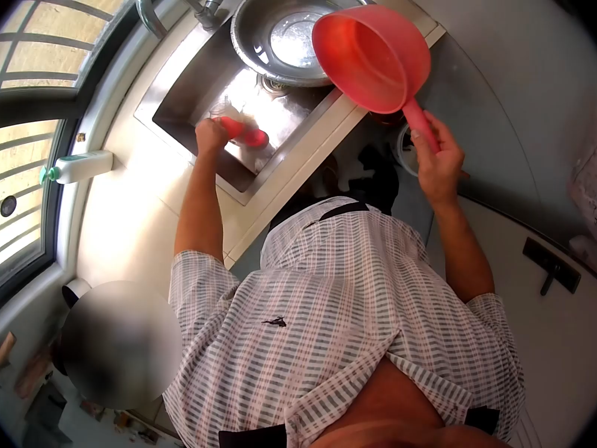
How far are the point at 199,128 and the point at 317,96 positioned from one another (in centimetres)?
41.4

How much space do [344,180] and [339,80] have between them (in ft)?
3.057

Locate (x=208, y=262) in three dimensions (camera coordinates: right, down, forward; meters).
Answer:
(-0.136, 0.059, 0.327)

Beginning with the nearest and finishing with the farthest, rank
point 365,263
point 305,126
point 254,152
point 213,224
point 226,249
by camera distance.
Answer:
1. point 365,263
2. point 213,224
3. point 305,126
4. point 226,249
5. point 254,152

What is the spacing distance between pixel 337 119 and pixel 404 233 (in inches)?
11.98

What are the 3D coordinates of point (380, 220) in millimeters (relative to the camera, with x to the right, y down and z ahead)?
(134, -6, 362)

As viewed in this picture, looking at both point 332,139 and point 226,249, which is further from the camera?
point 226,249

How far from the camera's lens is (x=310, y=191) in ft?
4.040

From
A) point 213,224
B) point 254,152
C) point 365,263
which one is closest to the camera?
point 365,263

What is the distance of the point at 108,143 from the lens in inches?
19.98

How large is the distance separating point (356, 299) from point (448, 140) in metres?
0.263

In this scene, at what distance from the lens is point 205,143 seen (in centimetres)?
46.3

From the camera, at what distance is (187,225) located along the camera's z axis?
36.7 cm

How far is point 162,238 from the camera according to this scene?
0.593 metres

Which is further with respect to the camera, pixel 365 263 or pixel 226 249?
pixel 226 249

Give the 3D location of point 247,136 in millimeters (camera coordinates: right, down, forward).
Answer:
(-160, -281, 683)

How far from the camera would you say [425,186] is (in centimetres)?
29.7

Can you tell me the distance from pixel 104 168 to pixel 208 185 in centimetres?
47.1

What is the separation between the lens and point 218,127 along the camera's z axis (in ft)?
1.577

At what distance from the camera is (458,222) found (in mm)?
298

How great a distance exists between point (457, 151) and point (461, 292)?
0.239m

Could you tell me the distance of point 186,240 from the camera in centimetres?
35.9
